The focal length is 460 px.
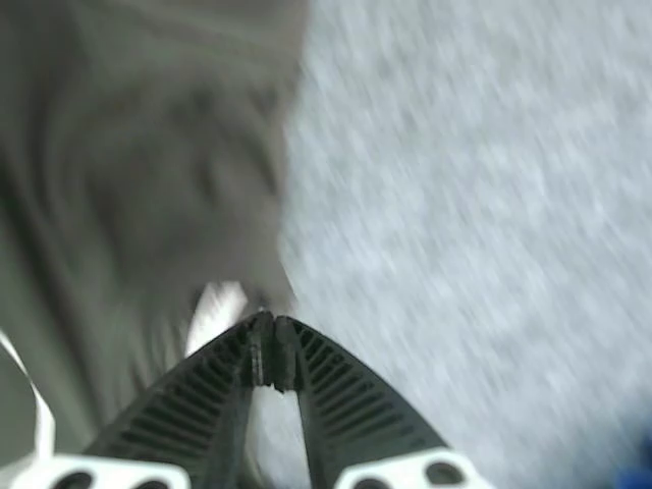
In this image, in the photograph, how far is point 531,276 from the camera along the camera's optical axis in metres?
0.173

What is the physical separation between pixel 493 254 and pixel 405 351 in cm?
4.9

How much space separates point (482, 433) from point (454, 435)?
0.011 metres

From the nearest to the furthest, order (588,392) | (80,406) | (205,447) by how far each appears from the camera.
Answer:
(205,447) < (80,406) < (588,392)

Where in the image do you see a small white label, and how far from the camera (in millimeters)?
(215, 306), 158 millimeters

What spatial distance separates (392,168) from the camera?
0.167m

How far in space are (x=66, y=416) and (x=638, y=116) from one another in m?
0.227

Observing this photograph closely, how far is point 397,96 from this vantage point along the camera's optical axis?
165mm

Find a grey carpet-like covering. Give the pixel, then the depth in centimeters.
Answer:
(489,204), 16.9 centimeters

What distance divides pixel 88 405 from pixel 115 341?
0.024m

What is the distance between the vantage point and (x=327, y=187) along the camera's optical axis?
0.545 feet

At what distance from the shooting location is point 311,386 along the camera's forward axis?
100mm

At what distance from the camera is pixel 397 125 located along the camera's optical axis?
16.6 cm

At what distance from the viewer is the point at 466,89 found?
16.6 cm

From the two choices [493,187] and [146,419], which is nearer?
[146,419]

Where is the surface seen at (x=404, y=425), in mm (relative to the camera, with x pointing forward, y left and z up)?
(87, -16, -35)

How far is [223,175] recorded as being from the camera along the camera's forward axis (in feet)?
0.539

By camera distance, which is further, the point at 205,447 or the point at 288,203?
the point at 288,203

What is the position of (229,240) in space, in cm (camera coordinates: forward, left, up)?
(16.1, 3.1, -0.1)
